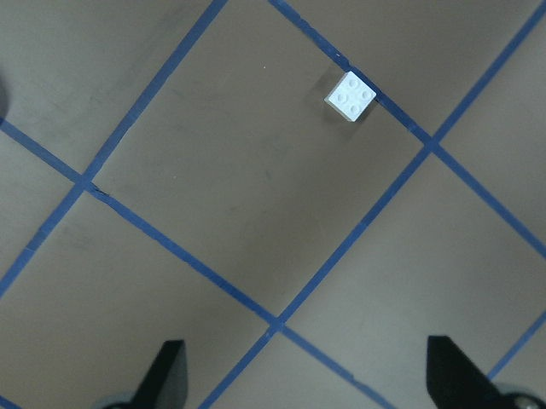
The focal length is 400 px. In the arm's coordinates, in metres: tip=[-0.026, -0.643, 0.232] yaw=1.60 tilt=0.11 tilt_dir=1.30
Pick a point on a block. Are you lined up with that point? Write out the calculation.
Block: pixel (351, 95)
Going straight down, the gripper lands at: (262, 229)
Gap right in the picture ≈ 0.082 m
Gap up in the picture ≈ 0.125 m
Picture right, in the arm's axes = (cos(yaw), sin(yaw)) = (cos(1.60), sin(1.60)) = (-0.029, 1.000)
Picture up, in the arm's axes = (-sin(yaw), cos(yaw)) = (-1.000, -0.029)
Move = gap right · picture right + gap up · picture up = 0.082 · (-0.029, 1.000) + 0.125 · (-1.000, -0.029) = (-0.127, 0.078) m
Target = tip + move = (-0.026, -0.643) + (-0.127, 0.078) = (-0.153, -0.565) m
Length of the move = √((-0.127)² + 0.078²) = 0.149 m
Lined up (within 0.02 m)? 0.149 ≥ 0.02, so no
